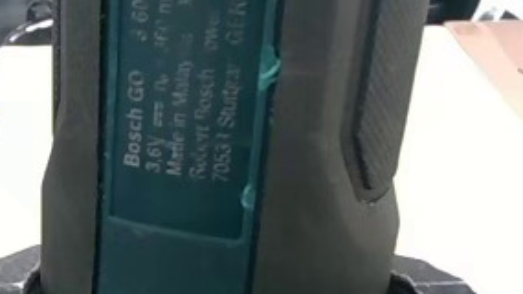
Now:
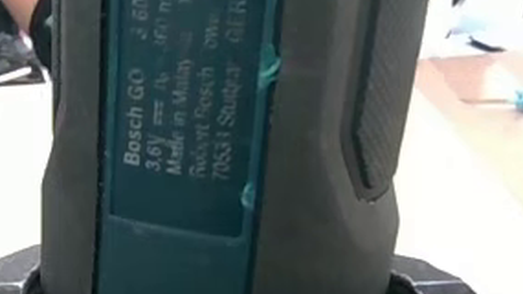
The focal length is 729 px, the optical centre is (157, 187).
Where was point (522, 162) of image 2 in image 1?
out of view
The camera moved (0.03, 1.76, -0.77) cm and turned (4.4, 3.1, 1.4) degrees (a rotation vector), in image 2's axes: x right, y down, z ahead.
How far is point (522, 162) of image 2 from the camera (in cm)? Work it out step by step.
Match in image 1: out of view, so can't triangulate
Depth ≈ 50.3 cm
